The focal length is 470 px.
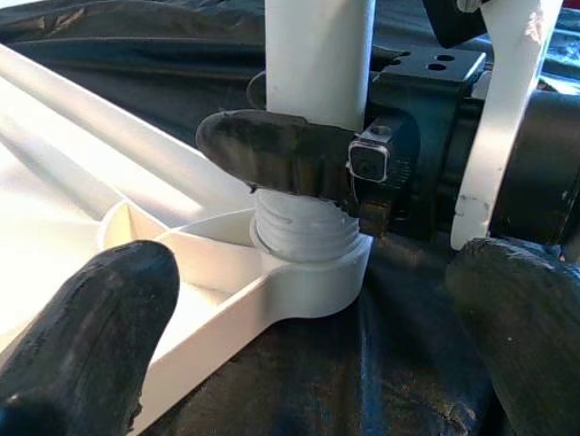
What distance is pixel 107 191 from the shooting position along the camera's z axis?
230 mm

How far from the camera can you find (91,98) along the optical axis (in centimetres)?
28.5

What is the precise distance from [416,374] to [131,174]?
17.7 cm

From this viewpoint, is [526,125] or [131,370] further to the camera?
[526,125]

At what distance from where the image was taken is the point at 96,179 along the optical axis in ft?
0.771

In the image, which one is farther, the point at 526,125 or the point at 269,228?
the point at 269,228

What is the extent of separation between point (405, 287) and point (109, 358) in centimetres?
17.0

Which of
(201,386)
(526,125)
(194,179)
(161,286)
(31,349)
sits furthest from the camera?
(194,179)

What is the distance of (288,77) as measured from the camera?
0.147m

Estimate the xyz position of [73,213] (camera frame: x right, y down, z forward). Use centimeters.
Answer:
(-11.4, -0.2, 24.3)

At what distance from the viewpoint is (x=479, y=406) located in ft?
0.551

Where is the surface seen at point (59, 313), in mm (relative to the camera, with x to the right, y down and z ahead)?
(-33, 14, 65)

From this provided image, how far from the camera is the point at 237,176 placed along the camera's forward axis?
15.9 cm

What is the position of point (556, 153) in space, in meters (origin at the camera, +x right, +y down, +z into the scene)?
(0.071, -0.017, 0.127)

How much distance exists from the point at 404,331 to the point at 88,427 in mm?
157

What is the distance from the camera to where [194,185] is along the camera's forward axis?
9.31 inches

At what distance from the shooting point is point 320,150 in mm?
139

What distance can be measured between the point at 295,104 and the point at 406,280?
10.9cm

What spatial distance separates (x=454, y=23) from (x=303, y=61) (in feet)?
0.140

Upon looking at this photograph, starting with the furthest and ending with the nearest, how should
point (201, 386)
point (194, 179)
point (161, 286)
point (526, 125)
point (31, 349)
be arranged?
point (194, 179) → point (201, 386) → point (526, 125) → point (161, 286) → point (31, 349)

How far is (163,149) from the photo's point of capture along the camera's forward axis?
0.814 ft

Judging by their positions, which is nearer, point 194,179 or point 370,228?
point 370,228

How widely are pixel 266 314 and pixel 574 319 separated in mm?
133
